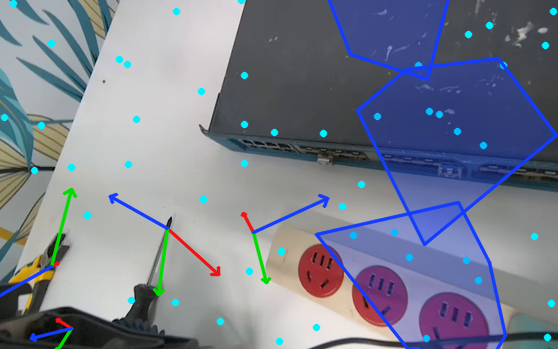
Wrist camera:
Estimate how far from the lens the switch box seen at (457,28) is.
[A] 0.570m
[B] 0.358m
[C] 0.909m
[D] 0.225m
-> [D] 0.225m
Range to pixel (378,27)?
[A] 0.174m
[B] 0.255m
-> [B] 0.255m
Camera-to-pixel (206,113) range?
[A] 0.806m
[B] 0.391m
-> [B] 0.391m
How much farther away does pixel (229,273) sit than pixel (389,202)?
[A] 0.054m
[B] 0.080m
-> [A] 0.054m
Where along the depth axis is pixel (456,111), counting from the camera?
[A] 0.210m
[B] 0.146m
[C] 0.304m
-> [A] 0.210m
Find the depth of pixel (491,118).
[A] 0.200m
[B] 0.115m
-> [A] 0.200m
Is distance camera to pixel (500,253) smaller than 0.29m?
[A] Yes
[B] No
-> [A] Yes
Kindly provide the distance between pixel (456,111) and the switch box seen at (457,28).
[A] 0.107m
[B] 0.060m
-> [B] 0.060m
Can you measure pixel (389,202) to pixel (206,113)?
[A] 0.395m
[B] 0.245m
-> [B] 0.245m
